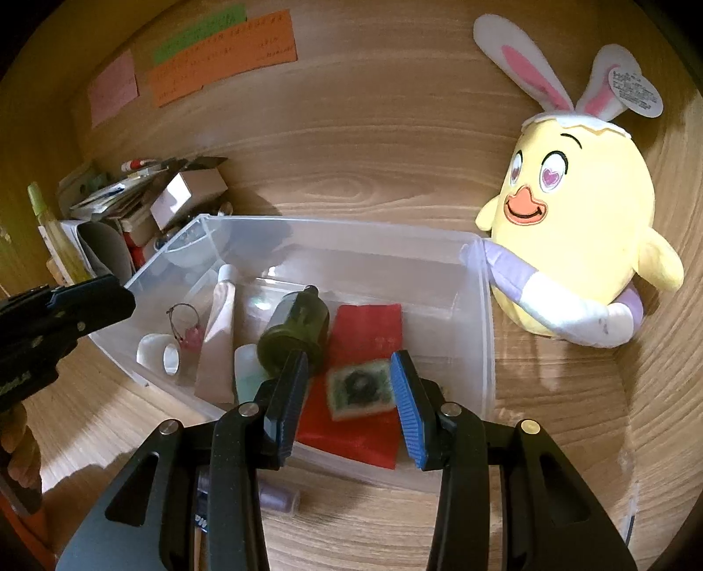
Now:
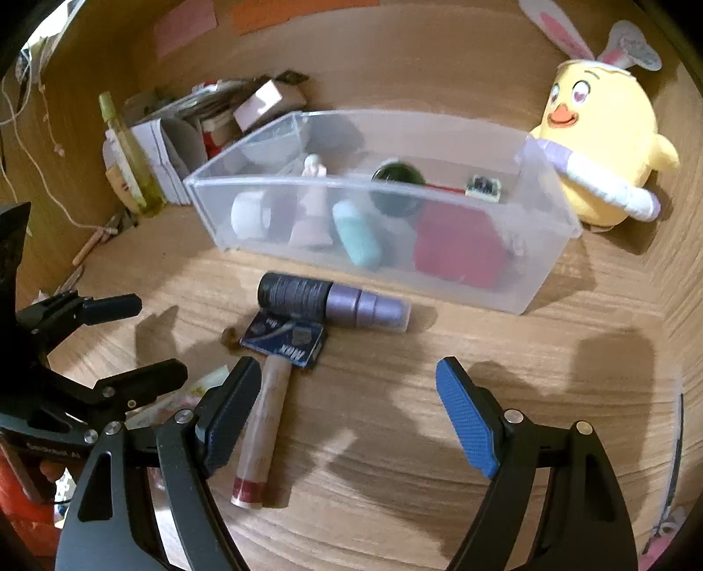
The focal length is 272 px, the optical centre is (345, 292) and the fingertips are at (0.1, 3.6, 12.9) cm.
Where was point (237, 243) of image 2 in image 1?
[153, 384]
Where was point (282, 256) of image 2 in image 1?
[191, 406]
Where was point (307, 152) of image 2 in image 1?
[223, 258]
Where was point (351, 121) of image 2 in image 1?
[260, 229]
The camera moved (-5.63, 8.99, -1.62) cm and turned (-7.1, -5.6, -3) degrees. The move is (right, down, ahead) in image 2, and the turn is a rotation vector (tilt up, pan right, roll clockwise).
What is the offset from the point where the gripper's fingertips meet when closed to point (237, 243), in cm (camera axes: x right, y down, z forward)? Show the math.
In image 1: (153, 384)
Lens distortion: too large to triangulate
Depth by eye ≈ 22.0 cm
Right of the camera ≈ -9.4 cm
Down from the camera ≈ -4.2 cm
From the fingertips = (right, down, depth) - fingertips = (-9.4, -4.2, 22.0) - (0.1, 3.6, 12.9) = (-9.5, -7.8, 9.1) cm
Would the fingertips close on that exact spot? no
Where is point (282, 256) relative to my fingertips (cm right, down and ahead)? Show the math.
In image 1: (191, 406)
Lens distortion: too large to triangulate
Depth by eye ≈ 20.7 cm
Right of the camera ≈ -5.0 cm
Down from the camera ≈ -2.8 cm
From the fingertips = (right, down, depth) - fingertips = (-5.0, -2.8, 20.7) - (0.1, 3.6, 12.9) = (-5.1, -6.4, 7.8) cm
Would the fingertips close on that exact spot? no
